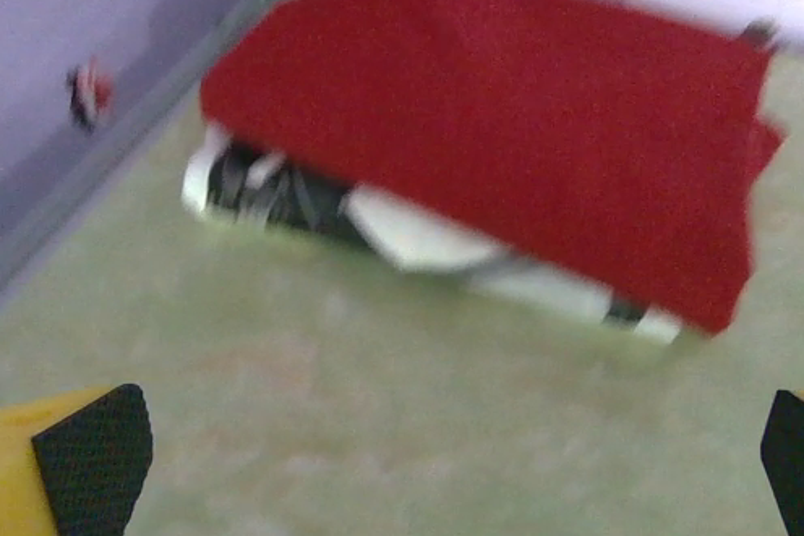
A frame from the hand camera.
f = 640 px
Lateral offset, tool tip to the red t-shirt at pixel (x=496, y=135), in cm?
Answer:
right: 2cm
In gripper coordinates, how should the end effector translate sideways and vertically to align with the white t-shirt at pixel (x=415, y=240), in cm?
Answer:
left: 2cm; down: 8cm
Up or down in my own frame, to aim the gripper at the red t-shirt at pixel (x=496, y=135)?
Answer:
down
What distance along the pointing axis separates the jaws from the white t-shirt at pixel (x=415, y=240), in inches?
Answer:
6in
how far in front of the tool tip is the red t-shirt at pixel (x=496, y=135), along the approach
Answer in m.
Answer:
0.20m
